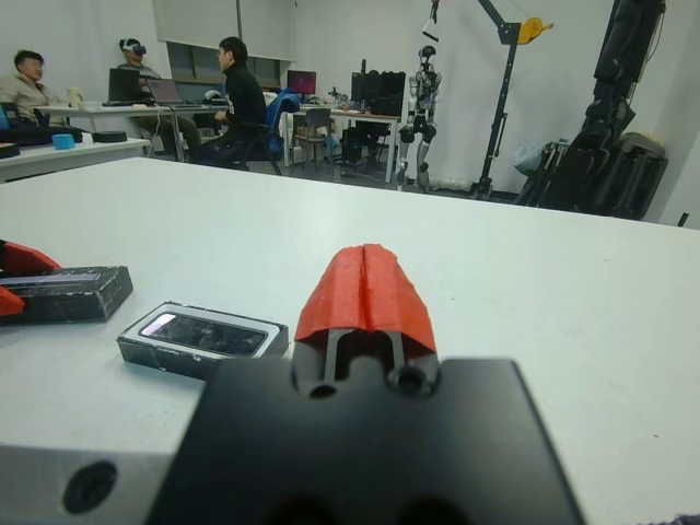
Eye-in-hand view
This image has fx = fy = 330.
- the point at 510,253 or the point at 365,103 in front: the point at 510,253
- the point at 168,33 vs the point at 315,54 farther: the point at 315,54
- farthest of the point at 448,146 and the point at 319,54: the point at 319,54
